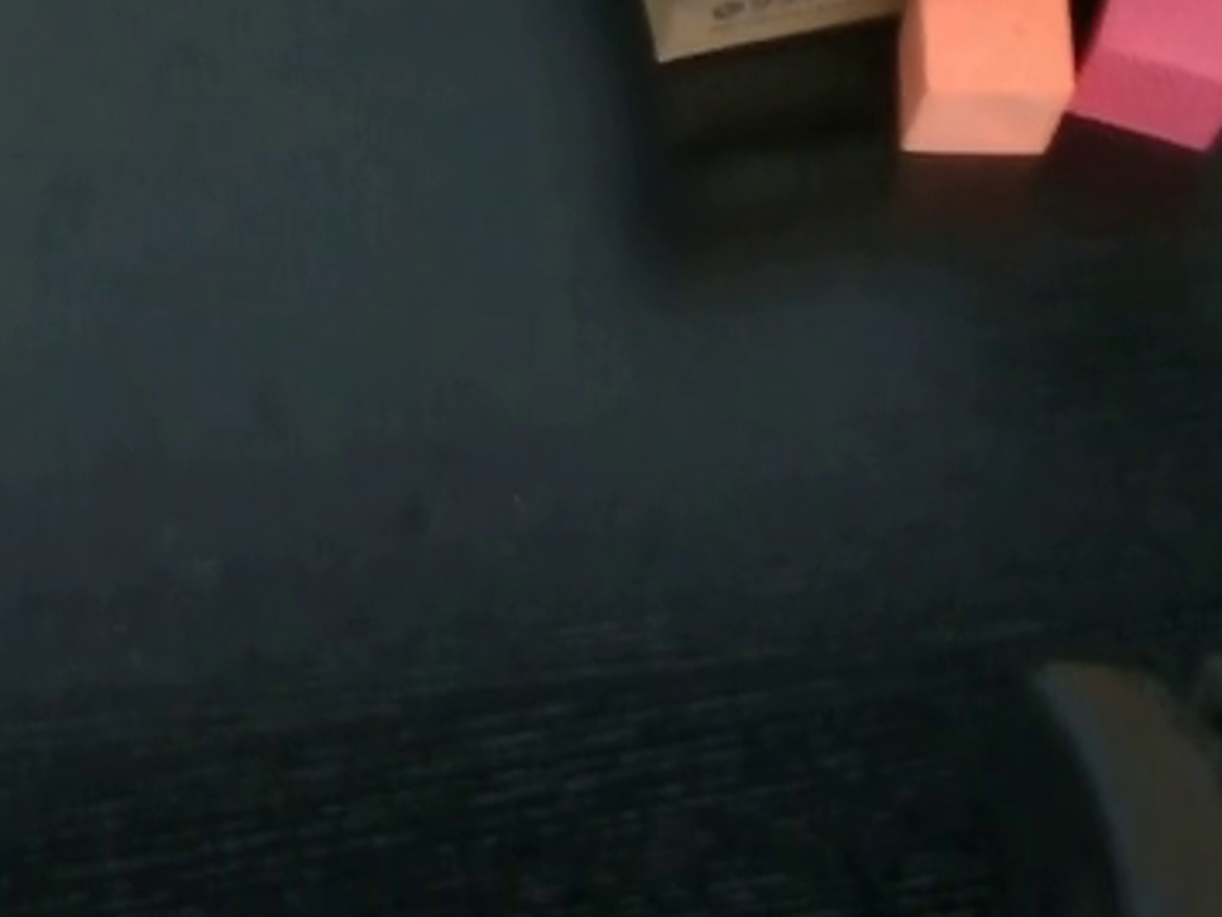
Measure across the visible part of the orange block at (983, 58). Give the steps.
Actual span ≈ 4.0 cm
Edge pixels: (901, 58), (1072, 58)
Apparent span = 1072 - 901 = 171 px
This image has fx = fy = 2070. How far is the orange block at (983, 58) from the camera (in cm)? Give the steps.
Depth = focal length × actual span / apparent span = 2070 × 4.0 / 171 = 48.4 cm
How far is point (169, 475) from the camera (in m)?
0.52
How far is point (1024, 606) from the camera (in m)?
0.49
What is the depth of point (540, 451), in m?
0.51
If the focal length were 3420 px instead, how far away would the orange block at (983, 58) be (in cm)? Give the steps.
Depth = focal length × actual span / apparent span = 3420 × 4.0 / 171 = 80.0 cm
